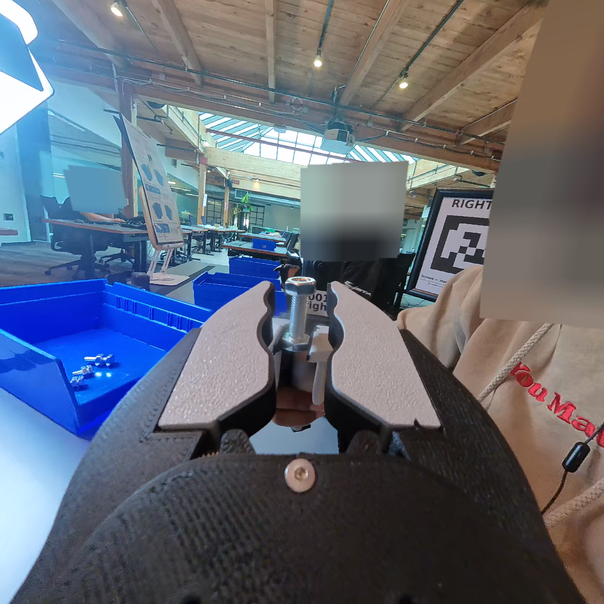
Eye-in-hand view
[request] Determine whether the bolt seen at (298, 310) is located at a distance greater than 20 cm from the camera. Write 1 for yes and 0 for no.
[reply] 0
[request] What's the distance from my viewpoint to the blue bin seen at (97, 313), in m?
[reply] It's roughly 0.518 m from the lens.
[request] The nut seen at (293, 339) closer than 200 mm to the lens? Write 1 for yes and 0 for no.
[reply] 1
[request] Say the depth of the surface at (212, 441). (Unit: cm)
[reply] Looks like 6.3 cm.
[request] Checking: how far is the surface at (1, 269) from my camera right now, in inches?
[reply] Looks like 124.1 in.
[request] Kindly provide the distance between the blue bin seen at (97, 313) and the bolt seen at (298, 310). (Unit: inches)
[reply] It comes to 22.0 in.
